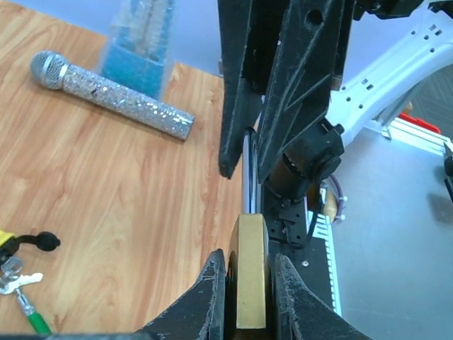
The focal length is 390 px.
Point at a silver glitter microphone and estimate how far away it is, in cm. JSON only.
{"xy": [56, 74], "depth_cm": 52.6}
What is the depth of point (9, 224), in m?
0.420
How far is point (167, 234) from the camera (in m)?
0.489
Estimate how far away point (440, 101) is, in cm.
320.4
